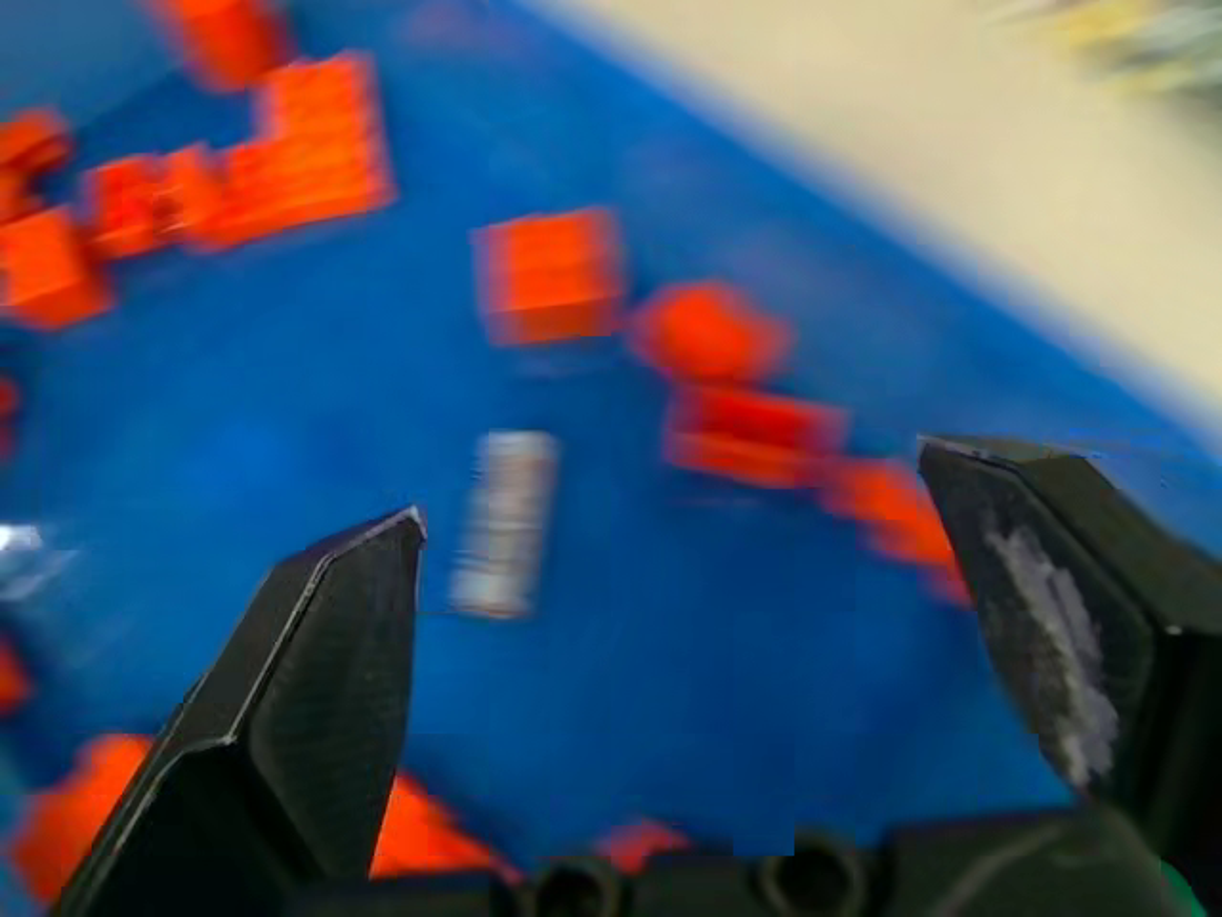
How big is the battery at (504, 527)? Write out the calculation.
Real size ≈ 4.8 cm
Edges: (488, 618), (523, 430)
Size in pixels = √((523 − 488)² + (618 − 430)²) = 191 px
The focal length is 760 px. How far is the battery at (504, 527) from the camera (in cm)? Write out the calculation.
Depth = focal length × real size ÷ size in pixels = 760 × 4.8 ÷ 191 = 19.1 cm
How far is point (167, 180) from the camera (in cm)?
22.6
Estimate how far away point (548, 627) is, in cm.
17.4
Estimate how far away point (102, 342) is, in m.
0.209
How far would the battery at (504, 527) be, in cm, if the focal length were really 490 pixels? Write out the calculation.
Depth = focal length × real size ÷ size in pixels = 490 × 4.8 ÷ 191 = 12.3 cm
